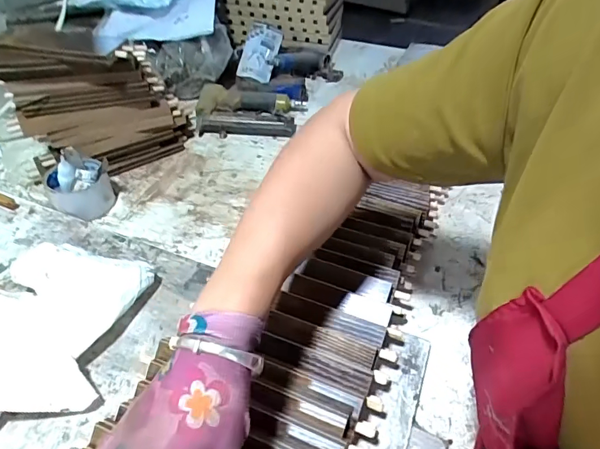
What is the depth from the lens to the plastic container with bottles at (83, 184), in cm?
63.6
